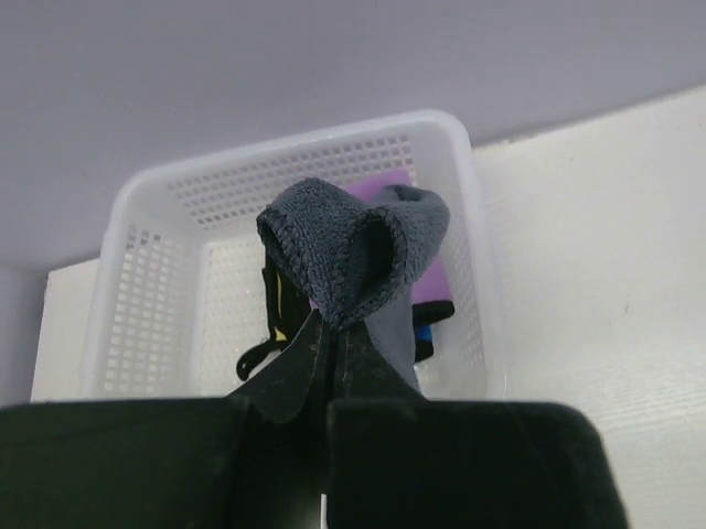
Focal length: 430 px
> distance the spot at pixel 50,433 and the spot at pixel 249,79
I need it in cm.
Just about 35.7 cm.
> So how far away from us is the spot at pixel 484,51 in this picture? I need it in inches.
The spot at pixel 484,51 sits about 13.7 in away.
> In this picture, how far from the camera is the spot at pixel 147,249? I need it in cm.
Maybe 44.7 cm.
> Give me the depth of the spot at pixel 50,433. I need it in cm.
3.2 cm, roughly.
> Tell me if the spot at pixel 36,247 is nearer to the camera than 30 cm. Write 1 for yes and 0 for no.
0
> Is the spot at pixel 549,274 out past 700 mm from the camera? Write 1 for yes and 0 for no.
0
